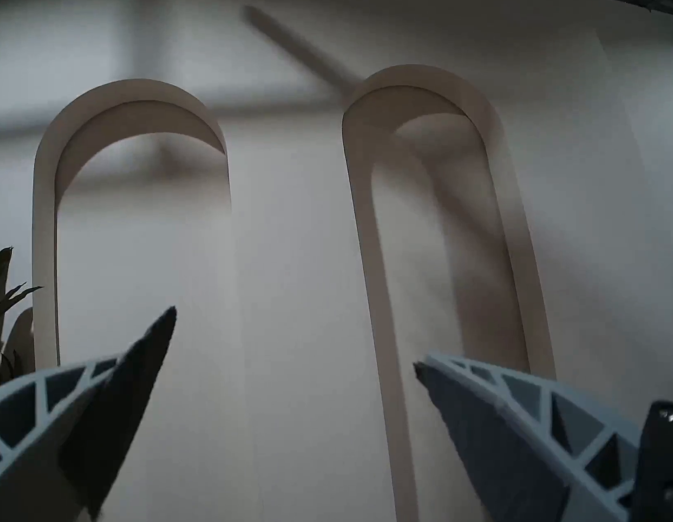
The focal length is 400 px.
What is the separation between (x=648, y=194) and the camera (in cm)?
199.0

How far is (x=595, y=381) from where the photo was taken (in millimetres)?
1747

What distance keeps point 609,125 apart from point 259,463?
7.638ft

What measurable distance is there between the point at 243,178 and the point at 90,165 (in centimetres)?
73.8

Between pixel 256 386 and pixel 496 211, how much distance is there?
4.586ft

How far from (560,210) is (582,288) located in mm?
368

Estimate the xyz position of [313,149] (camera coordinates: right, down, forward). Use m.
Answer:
(-0.091, -0.464, 1.653)

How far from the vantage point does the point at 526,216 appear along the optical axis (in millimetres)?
1805

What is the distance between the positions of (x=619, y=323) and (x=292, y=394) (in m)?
1.535

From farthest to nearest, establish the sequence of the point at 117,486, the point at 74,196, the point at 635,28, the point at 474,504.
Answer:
the point at 635,28
the point at 474,504
the point at 74,196
the point at 117,486

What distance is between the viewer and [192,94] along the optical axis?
158.5 cm

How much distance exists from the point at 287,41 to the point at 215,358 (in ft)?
4.707

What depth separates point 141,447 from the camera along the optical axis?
1513mm

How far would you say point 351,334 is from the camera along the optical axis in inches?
61.81

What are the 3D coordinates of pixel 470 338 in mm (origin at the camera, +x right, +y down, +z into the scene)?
(614, 356, 1862)

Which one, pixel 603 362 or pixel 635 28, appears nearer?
pixel 603 362

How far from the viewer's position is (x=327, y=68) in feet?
5.670

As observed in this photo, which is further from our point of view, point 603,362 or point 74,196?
point 603,362

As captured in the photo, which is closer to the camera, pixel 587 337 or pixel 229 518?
pixel 229 518

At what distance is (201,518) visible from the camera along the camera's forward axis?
4.986 feet

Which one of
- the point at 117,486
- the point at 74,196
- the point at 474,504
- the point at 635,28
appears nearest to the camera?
the point at 117,486

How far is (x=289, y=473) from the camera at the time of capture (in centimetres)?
144.8

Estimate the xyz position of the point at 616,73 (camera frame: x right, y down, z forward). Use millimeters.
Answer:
(1824, -1181, 2370)
